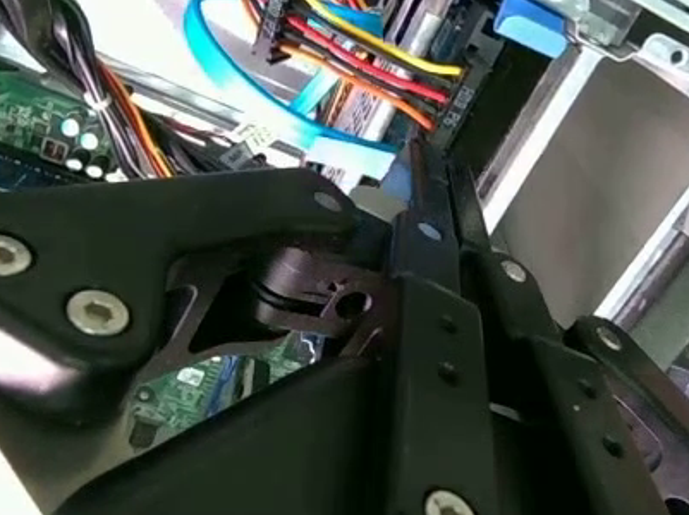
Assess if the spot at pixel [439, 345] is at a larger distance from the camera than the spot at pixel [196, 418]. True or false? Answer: false
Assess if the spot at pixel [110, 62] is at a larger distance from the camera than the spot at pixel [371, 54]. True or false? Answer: true
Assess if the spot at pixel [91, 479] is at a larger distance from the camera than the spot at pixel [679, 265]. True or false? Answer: false
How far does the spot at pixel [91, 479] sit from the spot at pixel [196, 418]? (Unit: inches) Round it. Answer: approx. 14 in
